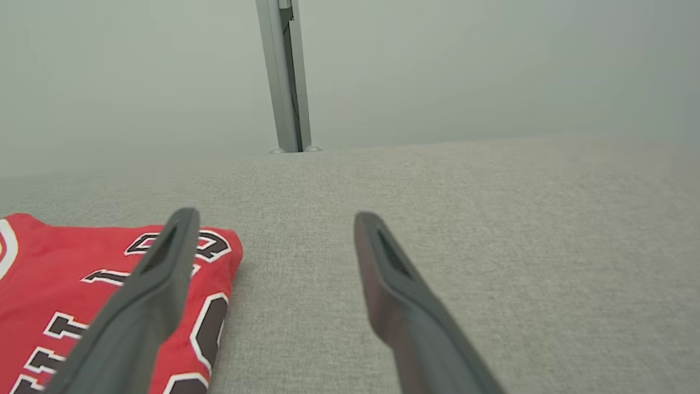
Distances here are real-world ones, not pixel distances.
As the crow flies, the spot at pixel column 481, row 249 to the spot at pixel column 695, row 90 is 0.66m.
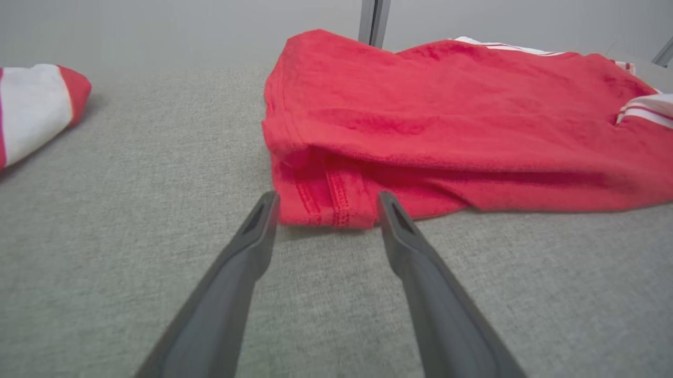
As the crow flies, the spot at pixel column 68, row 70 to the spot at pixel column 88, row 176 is 0.12m.
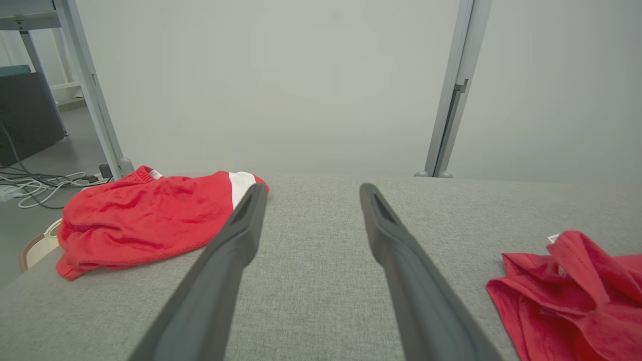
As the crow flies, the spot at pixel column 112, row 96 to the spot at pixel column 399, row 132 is 0.86m.
